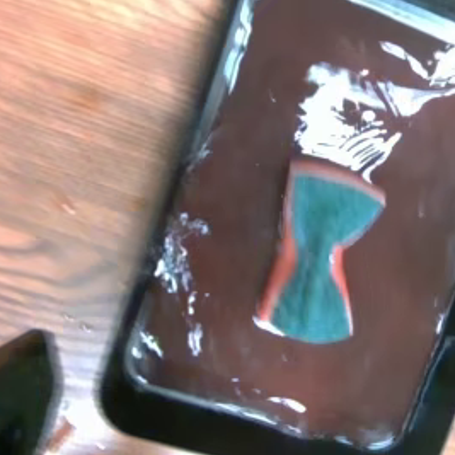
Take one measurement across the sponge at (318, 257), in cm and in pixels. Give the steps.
Real size ≈ 10.3 cm
Edges: (298, 340), (341, 170)
Size in the image = √((341 - 298)² + (340 - 170)²) = 175 px
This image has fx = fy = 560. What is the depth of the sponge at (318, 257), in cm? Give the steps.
Depth = focal length × real size / size in the image = 560 × 10.3 / 175 = 33.0 cm
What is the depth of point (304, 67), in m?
0.309
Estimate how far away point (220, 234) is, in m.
0.314
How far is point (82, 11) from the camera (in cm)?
29.9
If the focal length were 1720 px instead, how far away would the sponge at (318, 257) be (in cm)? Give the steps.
Depth = focal length × real size / size in the image = 1720 × 10.3 / 175 = 101.2 cm
